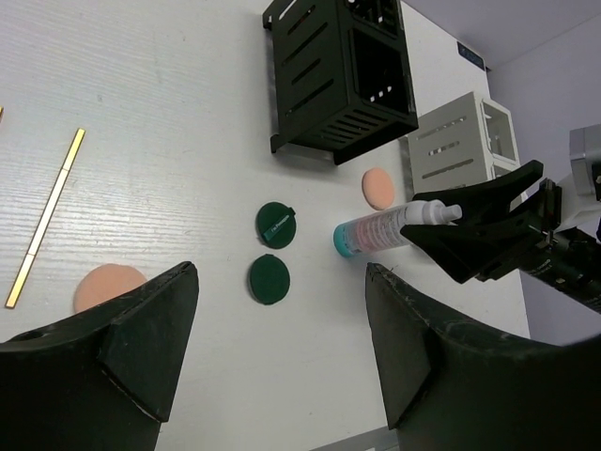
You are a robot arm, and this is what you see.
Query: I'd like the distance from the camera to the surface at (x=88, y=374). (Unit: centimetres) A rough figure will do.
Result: Looks like 7 centimetres.
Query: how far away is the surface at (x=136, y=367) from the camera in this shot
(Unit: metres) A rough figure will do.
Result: Depth: 0.09 metres.
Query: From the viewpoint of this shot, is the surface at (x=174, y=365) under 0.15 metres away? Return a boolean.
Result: True
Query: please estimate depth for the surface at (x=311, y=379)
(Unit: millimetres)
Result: I'd estimate 408 millimetres.
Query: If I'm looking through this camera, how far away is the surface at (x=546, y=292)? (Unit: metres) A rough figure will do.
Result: About 0.75 metres.
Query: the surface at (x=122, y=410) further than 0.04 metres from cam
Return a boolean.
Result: True
